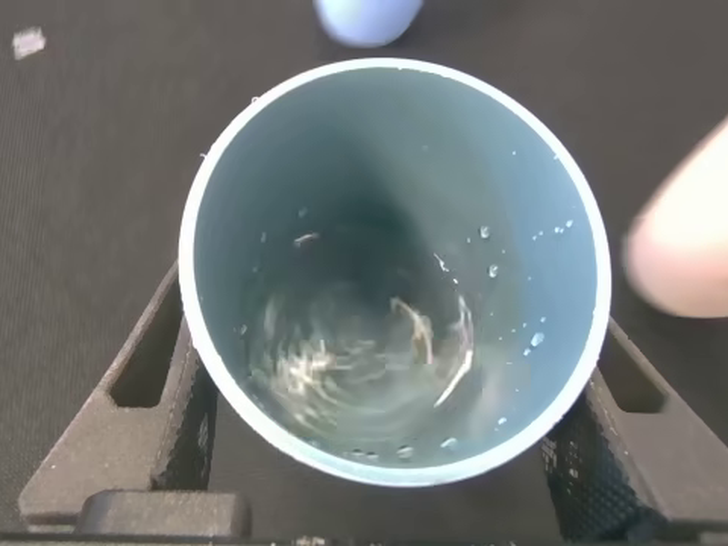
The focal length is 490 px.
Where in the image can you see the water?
(367, 357)

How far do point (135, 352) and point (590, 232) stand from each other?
86 millimetres

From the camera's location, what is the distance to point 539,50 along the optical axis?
29.6cm

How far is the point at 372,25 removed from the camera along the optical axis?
261mm

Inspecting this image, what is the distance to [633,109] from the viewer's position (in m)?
0.284

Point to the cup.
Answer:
(393,273)

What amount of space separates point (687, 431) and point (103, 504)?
0.090 metres

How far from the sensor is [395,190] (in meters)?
0.130

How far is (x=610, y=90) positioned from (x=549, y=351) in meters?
0.249

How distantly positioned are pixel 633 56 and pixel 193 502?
33.7cm

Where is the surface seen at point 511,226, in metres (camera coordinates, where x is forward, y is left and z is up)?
(0.112, -0.033, 0.010)

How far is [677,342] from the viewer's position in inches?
9.25

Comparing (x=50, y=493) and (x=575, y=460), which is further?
(x=575, y=460)

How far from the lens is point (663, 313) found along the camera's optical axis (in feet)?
0.787

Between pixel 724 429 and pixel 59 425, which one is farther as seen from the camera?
pixel 724 429

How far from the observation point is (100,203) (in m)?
0.231

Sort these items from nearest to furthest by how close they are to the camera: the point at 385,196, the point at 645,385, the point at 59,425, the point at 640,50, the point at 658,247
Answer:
the point at 645,385, the point at 385,196, the point at 59,425, the point at 658,247, the point at 640,50

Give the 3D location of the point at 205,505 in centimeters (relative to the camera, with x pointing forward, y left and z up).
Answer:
(6.5, 2.2, -3.2)

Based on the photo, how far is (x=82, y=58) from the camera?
266 mm
